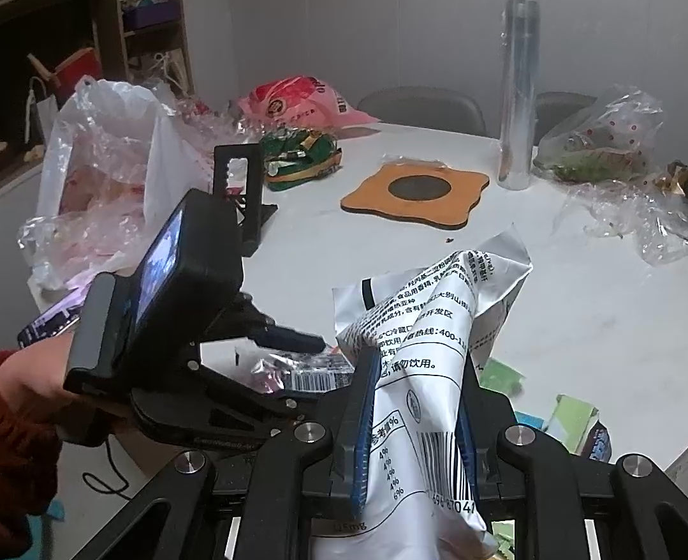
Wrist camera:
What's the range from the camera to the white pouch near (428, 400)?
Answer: Approximately 3.8 inches
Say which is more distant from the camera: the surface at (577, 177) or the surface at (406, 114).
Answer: The surface at (406, 114)
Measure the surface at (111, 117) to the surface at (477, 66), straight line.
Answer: Approximately 41.2 inches
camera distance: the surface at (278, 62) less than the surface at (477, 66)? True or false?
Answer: False
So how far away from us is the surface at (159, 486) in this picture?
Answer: Approximately 2.6 inches
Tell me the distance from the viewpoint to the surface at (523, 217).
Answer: Approximately 19.5 inches
